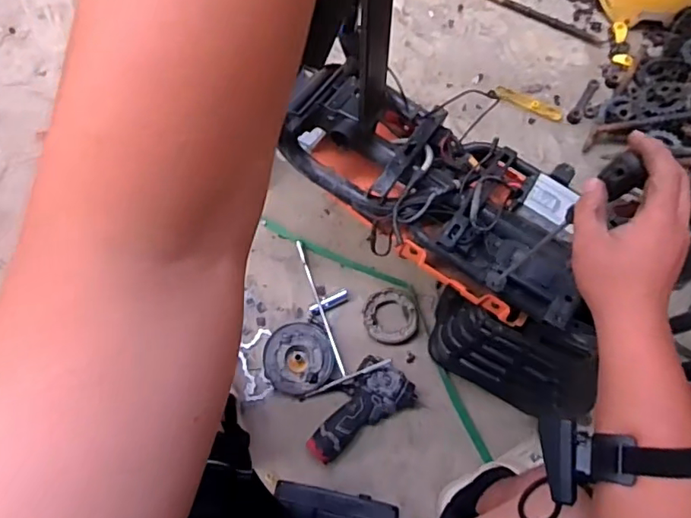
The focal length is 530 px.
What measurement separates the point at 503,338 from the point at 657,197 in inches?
17.70

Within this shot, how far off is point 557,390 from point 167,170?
2.757ft

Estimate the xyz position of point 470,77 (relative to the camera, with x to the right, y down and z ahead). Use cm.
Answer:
(28.6, -42.0, 126.7)

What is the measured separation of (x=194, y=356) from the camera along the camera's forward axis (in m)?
0.19

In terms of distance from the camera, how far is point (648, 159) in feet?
1.41

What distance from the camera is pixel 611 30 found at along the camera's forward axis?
52.69 inches

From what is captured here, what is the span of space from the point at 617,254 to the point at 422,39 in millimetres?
1000

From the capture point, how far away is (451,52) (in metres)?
1.29

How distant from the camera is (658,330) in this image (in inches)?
17.14

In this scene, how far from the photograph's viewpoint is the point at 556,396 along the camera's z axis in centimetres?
88.0

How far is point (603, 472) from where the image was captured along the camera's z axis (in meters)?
0.43

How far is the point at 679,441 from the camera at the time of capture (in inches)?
16.48

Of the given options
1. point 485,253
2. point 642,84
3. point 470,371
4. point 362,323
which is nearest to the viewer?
point 485,253

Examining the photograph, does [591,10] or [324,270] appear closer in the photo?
[324,270]

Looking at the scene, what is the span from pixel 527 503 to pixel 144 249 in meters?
0.50

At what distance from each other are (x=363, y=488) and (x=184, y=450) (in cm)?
83.4

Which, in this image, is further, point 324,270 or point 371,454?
point 324,270

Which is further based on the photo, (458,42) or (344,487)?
(458,42)

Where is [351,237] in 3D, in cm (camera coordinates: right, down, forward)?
(1.1, -4.5, 112.0)

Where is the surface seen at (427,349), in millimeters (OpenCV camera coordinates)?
(155, 173, 1040)

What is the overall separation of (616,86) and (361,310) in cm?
80.2

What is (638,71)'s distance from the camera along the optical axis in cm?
128.3

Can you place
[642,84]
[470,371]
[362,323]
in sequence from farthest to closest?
1. [642,84]
2. [362,323]
3. [470,371]
